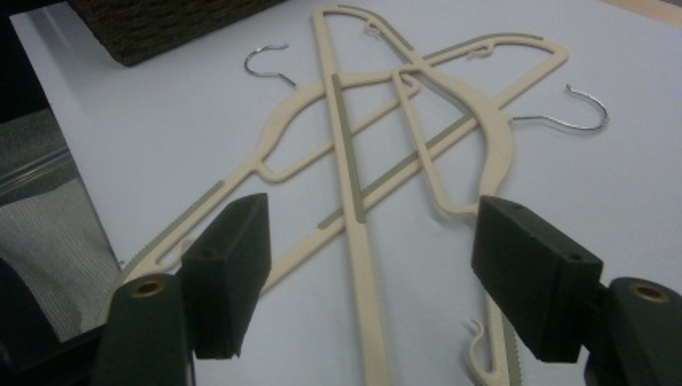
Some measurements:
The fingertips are 4 in off the table.
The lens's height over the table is 7 in.
